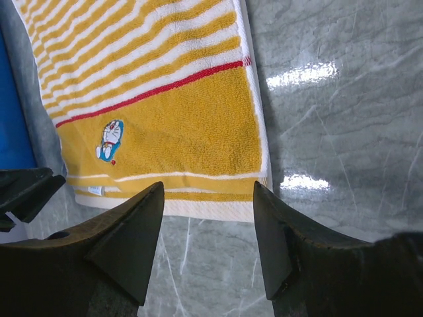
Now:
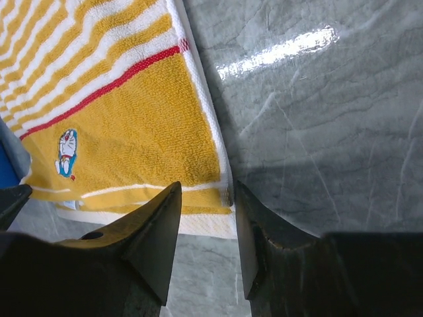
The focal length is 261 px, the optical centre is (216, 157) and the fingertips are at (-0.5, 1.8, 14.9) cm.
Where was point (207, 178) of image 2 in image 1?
[247, 169]
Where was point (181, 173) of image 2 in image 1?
[226, 163]
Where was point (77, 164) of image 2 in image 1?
[120, 150]
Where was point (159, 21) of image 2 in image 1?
[229, 40]
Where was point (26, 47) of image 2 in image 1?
[89, 46]
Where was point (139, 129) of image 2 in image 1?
[190, 124]
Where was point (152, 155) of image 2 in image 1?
[199, 147]
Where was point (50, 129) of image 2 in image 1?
[97, 117]
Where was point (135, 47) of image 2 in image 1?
[205, 58]
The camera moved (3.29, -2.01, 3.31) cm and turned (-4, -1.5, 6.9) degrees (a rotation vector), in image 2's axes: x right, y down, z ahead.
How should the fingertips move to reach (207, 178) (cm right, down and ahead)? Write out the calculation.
In image 1: (247, 169)
Lens distortion: small
With the camera's turn undone = (247, 169) rotated by (4, 1.5, -6.9) degrees = (254, 147)
Shift in x = 254 − 207 = 47 px
Pixels from centre = 254 − 216 = 38 px
Depth = (focal length × move right − pixels from centre × move ahead) / shift = (261 × 3.29 − 38 × 3.31) / 47 = (858.69 − 125.78) / 47 = 732.91 / 47 = 15.6 cm
Right of the camera = (x − centre x) × depth / focal length = (207 − 216) × 15.6 / 261 = -0.5 cm
Down from the camera = (y − centre y) × depth / focal length = (178 − 157) × 15.6 / 261 = 1.3 cm
Offset = (right, down, depth) − fingertips = (-0.5, 1.3, 15.6) − (-0.5, 1.8, 14.9) = (0.0, -0.5, 0.7) cm
Would closing now pinch that exact spot? maybe
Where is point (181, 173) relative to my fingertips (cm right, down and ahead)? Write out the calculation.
In image 1: (226, 163)
Lens distortion: small
With the camera's turn undone = (226, 163) rotated by (4, 1.5, -6.9) degrees = (232, 143)
Shift in x = 232 − 181 = 51 px
Pixels from centre = 232 − 216 = 16 px
Depth = (focal length × move right − pixels from centre × move ahead) / shift = (261 × 3.29 − 16 × 3.31) / 51 = (858.69 − 52.96) / 51 = 805.73 / 51 = 15.8 cm
Right of the camera = (x − centre x) × depth / focal length = (181 − 216) × 15.8 / 261 = -2.1 cm
Down from the camera = (y − centre y) × depth / focal length = (173 − 157) × 15.8 / 261 = 1.0 cm
Offset = (right, down, depth) − fingertips = (-2.1, 1.0, 15.8) − (-0.5, 1.8, 14.9) = (-1.6, -0.8, 0.9) cm
Would closing now pinch that exact spot? maybe
